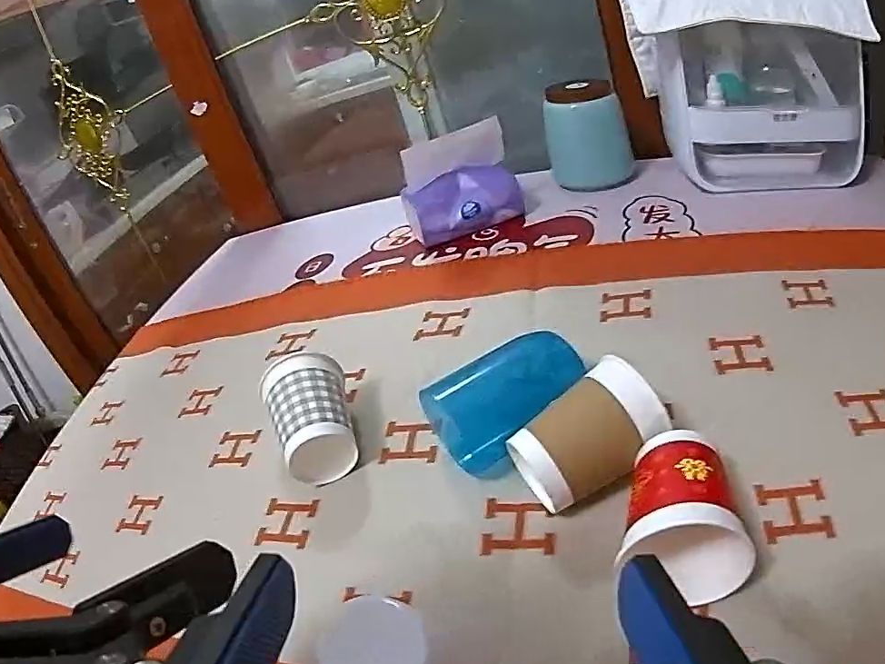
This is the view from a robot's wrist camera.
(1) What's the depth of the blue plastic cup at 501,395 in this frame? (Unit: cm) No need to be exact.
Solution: From the lens, the blue plastic cup at 501,395 is about 35 cm away.
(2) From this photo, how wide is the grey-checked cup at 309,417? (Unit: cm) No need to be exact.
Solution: The breadth of the grey-checked cup at 309,417 is about 6 cm.
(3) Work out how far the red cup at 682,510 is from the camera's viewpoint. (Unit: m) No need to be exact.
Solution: The distance between the lens and the red cup at 682,510 is 0.24 m.
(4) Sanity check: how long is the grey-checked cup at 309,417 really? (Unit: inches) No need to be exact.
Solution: Taking its longest dimension, the grey-checked cup at 309,417 measures about 4 in.
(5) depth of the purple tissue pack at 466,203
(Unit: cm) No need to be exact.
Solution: The purple tissue pack at 466,203 sits 63 cm from the camera.
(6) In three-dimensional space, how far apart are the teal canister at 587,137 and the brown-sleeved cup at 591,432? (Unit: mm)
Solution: The Euclidean distance from the teal canister at 587,137 to the brown-sleeved cup at 591,432 measures 474 mm.
